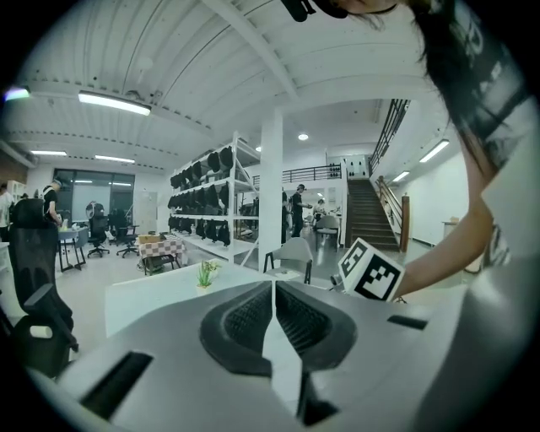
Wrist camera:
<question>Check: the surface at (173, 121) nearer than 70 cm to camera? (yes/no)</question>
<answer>no</answer>
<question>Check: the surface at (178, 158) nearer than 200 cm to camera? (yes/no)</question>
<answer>no</answer>
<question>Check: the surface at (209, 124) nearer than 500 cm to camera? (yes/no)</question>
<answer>yes</answer>
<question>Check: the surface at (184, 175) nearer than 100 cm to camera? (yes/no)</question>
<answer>no</answer>
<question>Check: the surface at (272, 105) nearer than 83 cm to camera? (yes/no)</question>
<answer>no</answer>
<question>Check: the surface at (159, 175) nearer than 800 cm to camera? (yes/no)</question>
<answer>yes</answer>
